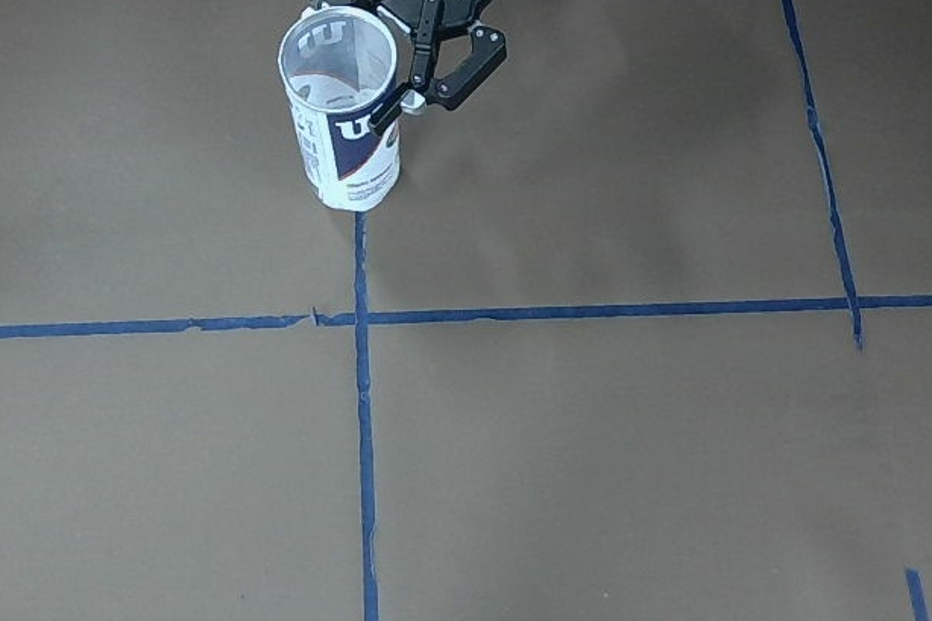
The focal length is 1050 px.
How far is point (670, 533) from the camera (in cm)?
78.0
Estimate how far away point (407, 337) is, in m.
0.83
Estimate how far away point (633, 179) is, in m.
0.89
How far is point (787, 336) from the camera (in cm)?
84.4
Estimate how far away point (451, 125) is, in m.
0.91
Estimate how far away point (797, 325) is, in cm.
84.8
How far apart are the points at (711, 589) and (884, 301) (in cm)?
27.9
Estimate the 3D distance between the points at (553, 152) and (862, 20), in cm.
33.0
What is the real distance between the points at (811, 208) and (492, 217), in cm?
27.2
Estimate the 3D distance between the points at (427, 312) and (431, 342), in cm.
2.6
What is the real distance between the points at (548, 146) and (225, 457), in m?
0.37
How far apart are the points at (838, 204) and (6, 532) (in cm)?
70.8
